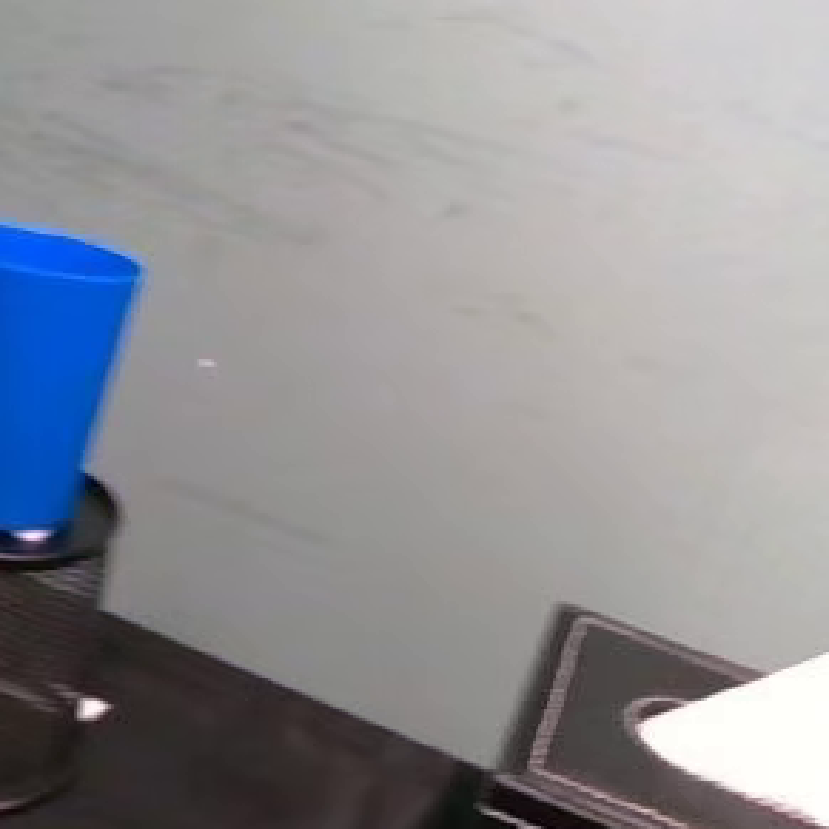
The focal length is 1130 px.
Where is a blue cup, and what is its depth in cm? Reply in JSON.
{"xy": [29, 306], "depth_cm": 30.3}
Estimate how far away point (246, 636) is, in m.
0.805
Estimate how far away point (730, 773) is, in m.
0.308
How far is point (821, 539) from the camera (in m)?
0.629
